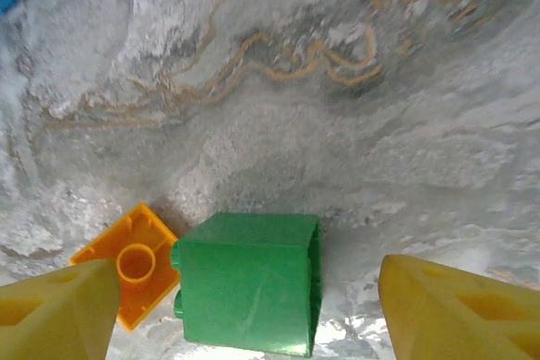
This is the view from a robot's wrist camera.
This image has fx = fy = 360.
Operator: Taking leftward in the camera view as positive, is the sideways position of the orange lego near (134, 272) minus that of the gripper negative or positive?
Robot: positive
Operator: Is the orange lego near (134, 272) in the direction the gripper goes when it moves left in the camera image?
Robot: yes
